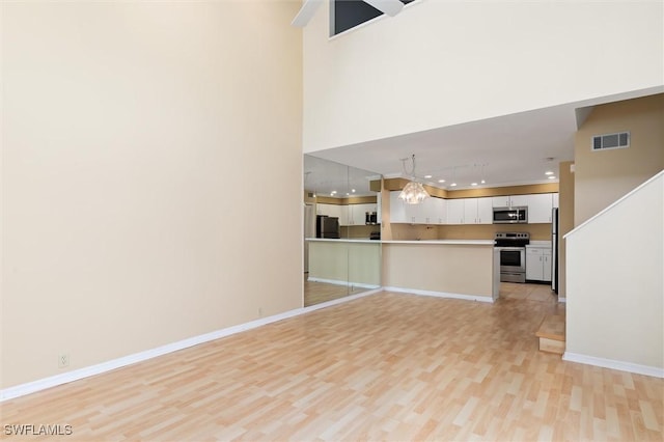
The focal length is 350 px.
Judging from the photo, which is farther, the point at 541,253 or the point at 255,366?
the point at 541,253

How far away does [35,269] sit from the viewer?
284cm

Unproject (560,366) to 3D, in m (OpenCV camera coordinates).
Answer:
(2.20, 1.40, 3.32)

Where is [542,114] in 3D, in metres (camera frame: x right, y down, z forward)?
(2.25, -1.14, 3.69)

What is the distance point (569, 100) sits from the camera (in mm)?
3340

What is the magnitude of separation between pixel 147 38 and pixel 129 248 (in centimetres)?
218

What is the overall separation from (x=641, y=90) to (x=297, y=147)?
4046 millimetres

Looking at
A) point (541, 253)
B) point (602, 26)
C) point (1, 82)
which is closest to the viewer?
point (1, 82)

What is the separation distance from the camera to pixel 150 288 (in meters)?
3.60

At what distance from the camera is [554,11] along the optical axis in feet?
11.1

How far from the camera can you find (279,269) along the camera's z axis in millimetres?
5074

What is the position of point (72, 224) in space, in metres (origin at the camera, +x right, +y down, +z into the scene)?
(-2.29, 0.03, 3.05)

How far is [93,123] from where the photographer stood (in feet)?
10.5

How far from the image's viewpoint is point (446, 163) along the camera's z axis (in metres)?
6.48

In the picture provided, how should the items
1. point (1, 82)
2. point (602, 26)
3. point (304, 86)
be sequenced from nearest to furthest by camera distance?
point (1, 82) → point (602, 26) → point (304, 86)

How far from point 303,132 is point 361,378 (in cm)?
378

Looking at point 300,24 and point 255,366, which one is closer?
point 300,24

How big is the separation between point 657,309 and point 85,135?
211 inches

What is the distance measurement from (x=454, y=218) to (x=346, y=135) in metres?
5.79

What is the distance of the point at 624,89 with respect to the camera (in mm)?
3090

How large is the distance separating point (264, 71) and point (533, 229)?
25.4 ft

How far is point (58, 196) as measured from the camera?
2.97 m

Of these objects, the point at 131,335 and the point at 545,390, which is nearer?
the point at 545,390
